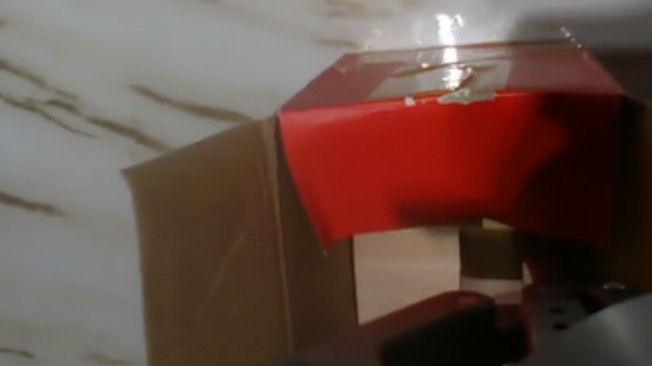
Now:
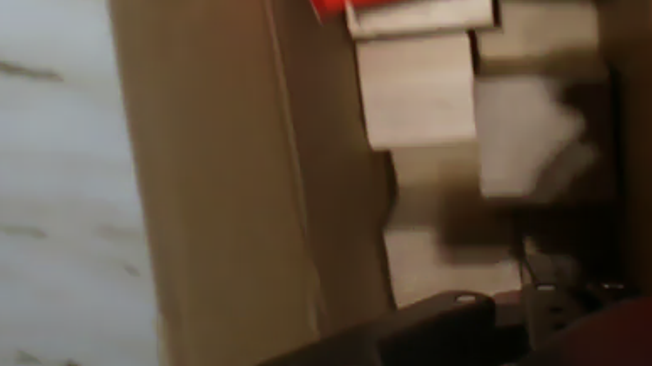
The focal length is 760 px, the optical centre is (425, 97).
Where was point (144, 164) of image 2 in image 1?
out of view
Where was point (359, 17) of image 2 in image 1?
hidden
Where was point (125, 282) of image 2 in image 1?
out of view
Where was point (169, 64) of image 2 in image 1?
[192, 344]
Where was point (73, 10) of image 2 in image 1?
[76, 150]
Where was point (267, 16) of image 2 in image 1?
[279, 259]
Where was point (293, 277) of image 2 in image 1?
out of view
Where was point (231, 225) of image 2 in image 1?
out of view
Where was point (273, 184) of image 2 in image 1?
out of view
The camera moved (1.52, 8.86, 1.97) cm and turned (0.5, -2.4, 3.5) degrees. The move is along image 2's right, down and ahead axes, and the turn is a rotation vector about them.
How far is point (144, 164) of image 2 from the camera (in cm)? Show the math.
Match in image 1: out of view, so can't triangulate
Depth ≈ 20.4 cm
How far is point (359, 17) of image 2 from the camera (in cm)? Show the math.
Match in image 1: hidden, so can't triangulate
Depth ≈ 31.8 cm
